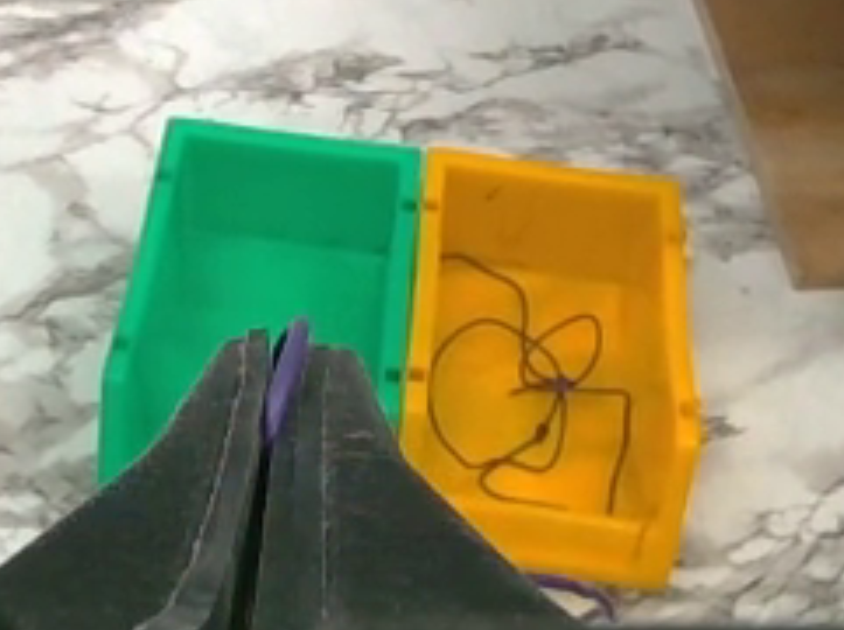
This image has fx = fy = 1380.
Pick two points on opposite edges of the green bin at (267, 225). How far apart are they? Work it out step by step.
Real span ≈ 12.0 cm
Opposite edges: (127, 299), (408, 334)
Apparent span = sqrt((408 - 127)^2 + (334 - 299)^2) = 283 px
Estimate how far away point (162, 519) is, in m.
0.093
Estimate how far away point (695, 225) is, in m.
0.724
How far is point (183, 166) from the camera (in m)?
0.639
